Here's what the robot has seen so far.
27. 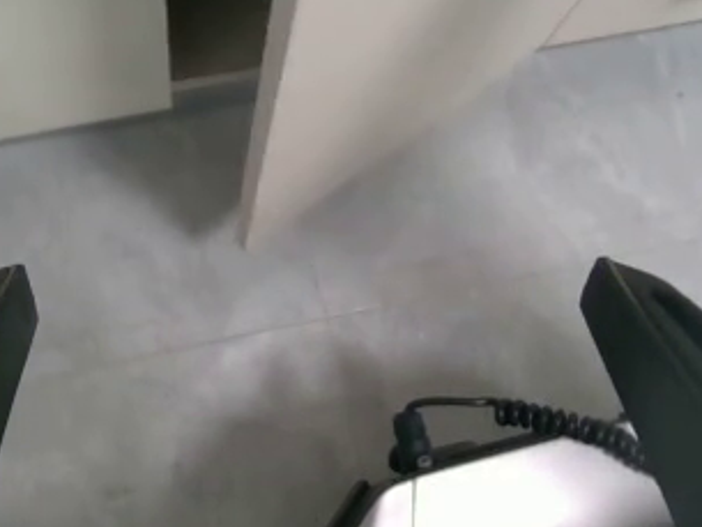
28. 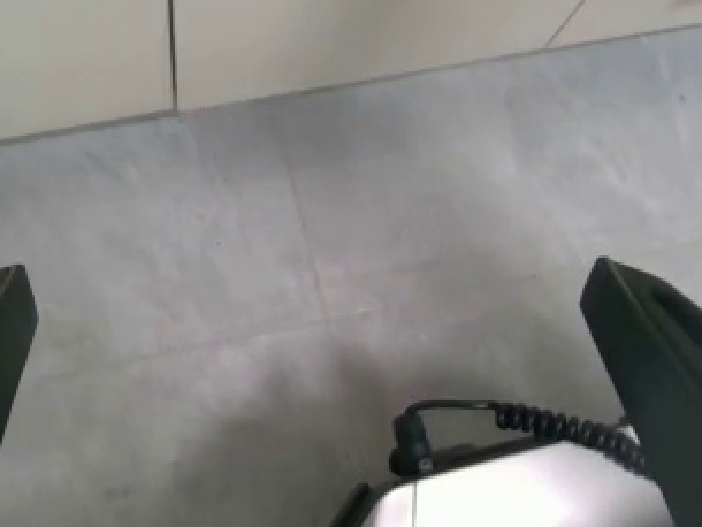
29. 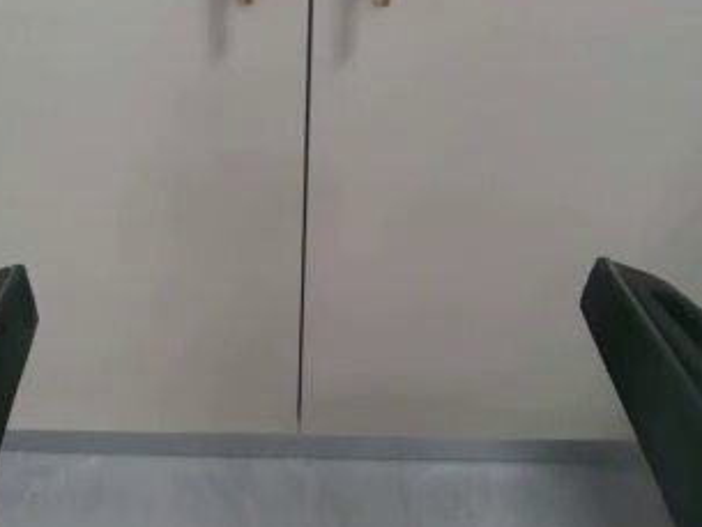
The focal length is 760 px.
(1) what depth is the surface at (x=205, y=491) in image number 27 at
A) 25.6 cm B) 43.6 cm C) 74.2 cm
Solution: C)
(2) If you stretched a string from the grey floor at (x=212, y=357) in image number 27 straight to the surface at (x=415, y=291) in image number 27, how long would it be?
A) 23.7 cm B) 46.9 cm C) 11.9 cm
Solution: A)
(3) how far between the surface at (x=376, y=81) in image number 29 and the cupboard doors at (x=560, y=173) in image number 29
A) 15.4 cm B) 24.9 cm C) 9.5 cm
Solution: A)
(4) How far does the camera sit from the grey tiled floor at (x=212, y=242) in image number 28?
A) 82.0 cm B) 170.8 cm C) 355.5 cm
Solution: A)
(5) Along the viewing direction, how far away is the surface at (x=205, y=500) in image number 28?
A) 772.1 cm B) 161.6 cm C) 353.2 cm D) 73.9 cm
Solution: D)
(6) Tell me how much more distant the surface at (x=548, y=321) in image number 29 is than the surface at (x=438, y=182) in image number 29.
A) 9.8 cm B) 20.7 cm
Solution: A)
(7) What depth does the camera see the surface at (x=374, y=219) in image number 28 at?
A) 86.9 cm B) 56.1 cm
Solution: A)
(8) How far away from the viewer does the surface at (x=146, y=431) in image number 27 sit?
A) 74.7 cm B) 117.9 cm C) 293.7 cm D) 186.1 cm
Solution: A)
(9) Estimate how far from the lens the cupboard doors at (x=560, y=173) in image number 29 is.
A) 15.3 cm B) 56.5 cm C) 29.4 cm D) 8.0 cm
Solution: B)
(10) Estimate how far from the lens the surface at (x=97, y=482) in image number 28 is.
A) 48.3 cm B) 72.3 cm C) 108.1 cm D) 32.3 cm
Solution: B)
